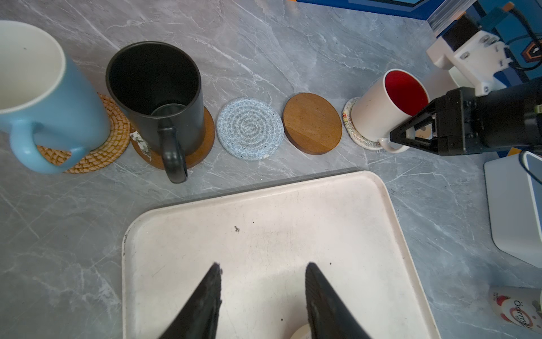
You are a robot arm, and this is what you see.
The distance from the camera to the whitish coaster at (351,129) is 34.9cm.
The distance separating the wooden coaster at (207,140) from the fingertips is 21.3cm.
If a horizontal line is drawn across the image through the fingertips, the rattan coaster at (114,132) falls above it.
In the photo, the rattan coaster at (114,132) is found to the left of the gripper.
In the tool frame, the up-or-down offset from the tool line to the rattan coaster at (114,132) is 1.2cm up.
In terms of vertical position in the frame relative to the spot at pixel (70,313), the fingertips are further up.
